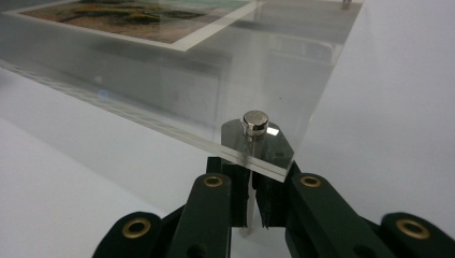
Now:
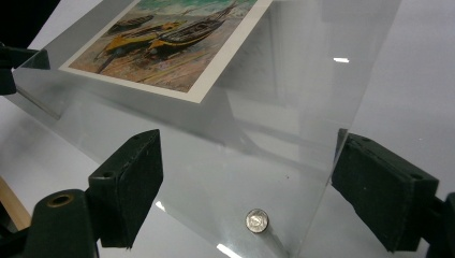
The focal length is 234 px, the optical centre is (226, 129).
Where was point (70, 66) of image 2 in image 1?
[21, 13]
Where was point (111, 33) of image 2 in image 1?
[81, 2]
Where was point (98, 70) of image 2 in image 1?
[60, 20]
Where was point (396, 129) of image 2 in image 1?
[346, 123]
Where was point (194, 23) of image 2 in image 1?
[179, 10]
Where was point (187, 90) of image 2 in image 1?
[171, 43]
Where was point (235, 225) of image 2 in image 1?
hidden
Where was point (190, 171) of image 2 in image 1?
[143, 146]
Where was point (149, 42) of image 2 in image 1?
[129, 13]
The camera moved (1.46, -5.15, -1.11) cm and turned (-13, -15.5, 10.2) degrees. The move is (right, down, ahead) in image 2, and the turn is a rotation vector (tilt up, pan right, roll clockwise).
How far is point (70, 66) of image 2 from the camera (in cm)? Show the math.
Match in image 1: (21, 13)
Lens distortion: small
Corrected for the turn = (21, 13) rotated by (13, 15.5, -10.2) degrees = (78, 1)
Shift in y = 1 - 66 = -65 px
Pixels from centre = 1 - 129 = -128 px
Depth = (focal length * move down - pixels from centre * move ahead) / shift = (234 * (-5.15) - (-128) * (-1.11)) / (-65) = (-1205.1 - 142.08) / (-65) = -1347.18 / (-65) = 20.7 cm
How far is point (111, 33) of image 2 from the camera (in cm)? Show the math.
Match in image 1: (81, 2)
Lens distortion: small
Corrected for the turn = (81, 2) rotated by (13, 15.5, -10.2) degrees = (120, -28)
Shift in y = -28 - 33 = -61 px
Pixels from centre = -28 - 129 = -157 px
Depth = (focal length * move down - pixels from centre * move ahead) / shift = (234 * (-5.15) - (-157) * (-1.11)) / (-61) = (-1205.1 - 174.27) / (-61) = -1379.37 / (-61) = 22.6 cm
